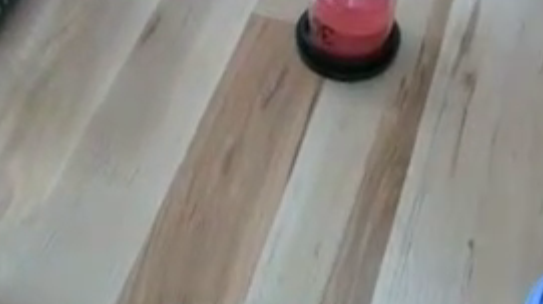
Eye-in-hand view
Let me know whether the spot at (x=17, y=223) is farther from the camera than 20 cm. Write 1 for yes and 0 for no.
1
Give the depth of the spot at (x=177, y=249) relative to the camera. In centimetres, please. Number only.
24.6
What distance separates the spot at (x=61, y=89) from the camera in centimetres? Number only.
29.2
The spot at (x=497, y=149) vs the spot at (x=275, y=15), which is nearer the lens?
spot at (x=497, y=149)
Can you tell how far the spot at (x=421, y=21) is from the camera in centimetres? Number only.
31.2
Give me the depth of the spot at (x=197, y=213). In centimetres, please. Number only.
25.5
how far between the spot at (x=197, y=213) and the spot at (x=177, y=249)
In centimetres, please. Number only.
1.7
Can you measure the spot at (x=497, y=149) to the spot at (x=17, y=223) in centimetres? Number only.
19.6
